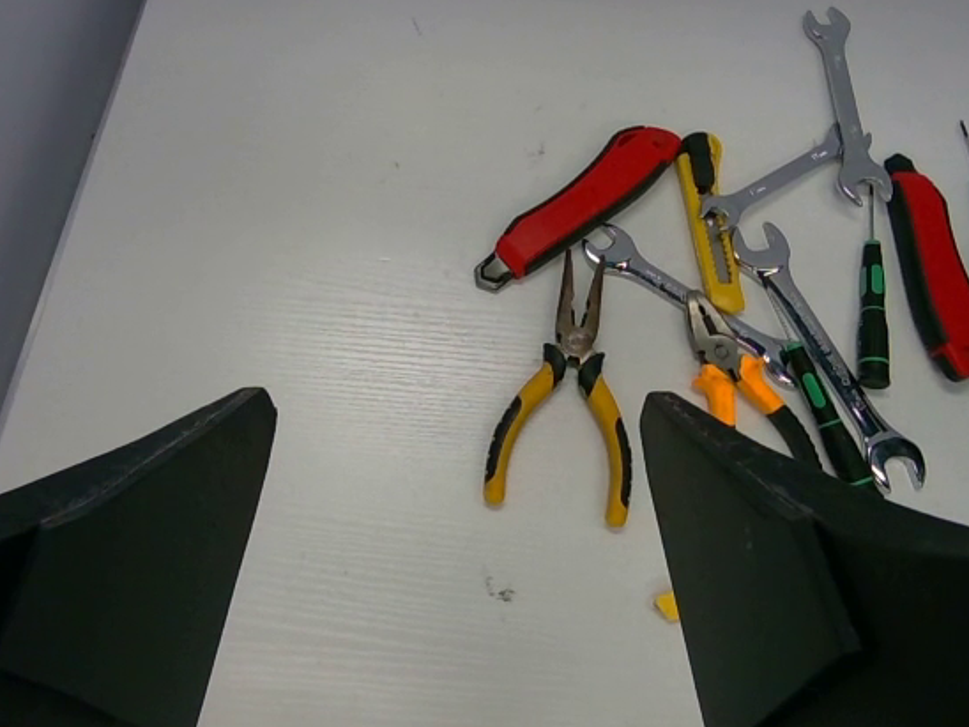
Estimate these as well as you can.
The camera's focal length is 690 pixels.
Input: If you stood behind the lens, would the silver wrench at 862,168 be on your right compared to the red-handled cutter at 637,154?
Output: yes
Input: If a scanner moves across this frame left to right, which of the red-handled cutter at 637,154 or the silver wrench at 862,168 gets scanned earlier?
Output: the red-handled cutter
